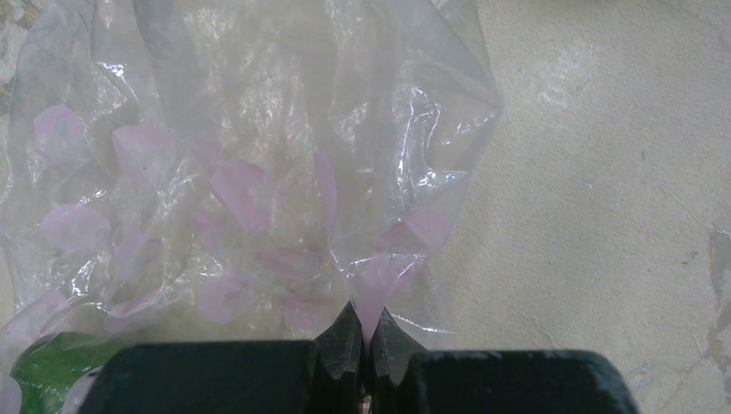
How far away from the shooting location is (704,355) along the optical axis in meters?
0.18

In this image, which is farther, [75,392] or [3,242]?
[3,242]

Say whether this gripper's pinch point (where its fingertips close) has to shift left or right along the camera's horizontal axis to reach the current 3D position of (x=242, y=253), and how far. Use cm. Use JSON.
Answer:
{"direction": "left", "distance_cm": 5.8}

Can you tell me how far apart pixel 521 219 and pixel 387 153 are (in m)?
0.07

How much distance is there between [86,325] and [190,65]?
12.5 centimetres

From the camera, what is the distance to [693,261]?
7.15 inches

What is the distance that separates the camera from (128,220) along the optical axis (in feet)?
0.55

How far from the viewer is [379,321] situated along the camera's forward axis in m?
0.11

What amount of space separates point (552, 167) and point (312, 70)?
0.12 metres

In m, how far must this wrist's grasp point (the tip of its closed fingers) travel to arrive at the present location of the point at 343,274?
0.03

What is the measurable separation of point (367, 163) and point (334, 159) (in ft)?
0.05

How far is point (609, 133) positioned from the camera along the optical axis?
0.579 ft

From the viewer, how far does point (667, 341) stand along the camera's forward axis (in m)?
0.18

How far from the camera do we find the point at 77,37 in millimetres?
166

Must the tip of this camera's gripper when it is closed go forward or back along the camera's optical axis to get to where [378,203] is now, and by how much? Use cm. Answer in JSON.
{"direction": "forward", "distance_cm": 2.6}

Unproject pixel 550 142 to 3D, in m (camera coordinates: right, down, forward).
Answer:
(0.084, -0.033, 0.176)

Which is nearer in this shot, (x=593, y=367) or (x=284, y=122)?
(x=593, y=367)

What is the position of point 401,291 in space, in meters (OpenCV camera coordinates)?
(0.014, 0.037, 0.177)

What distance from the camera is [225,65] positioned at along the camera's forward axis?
16.9 cm

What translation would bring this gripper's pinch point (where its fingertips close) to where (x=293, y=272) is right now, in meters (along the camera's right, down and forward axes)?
(-0.034, -0.007, 0.028)

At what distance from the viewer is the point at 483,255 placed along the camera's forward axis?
0.588 feet

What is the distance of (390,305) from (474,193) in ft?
0.22

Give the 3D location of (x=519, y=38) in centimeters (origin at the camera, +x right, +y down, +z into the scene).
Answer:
(6.8, -8.0, 17.3)

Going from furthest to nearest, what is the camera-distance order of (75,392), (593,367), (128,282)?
(128,282), (75,392), (593,367)

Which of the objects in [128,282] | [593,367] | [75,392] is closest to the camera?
[593,367]

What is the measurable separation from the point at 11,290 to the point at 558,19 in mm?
285

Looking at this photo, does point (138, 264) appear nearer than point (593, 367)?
No
